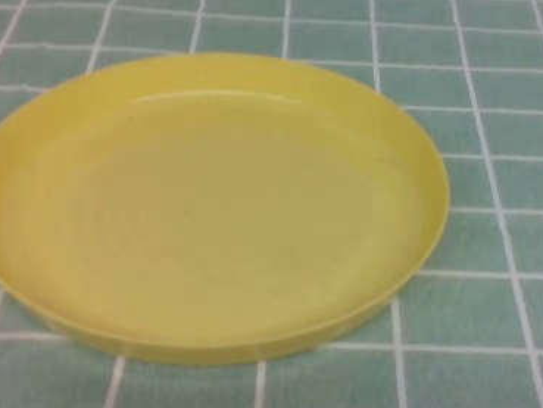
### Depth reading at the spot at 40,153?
Estimated at 406 mm.

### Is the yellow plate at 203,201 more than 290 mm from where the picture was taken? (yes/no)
Yes

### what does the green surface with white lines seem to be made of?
it looks like fabric, probably a tablecloth.

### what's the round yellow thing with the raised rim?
it's a plate.

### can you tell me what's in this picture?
an empty yellow plate sits on a green cloth with a white grid pattern, with its left edge slightly cut off.

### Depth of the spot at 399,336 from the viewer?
That's 333 mm.

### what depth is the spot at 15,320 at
Its depth is about 336 mm.

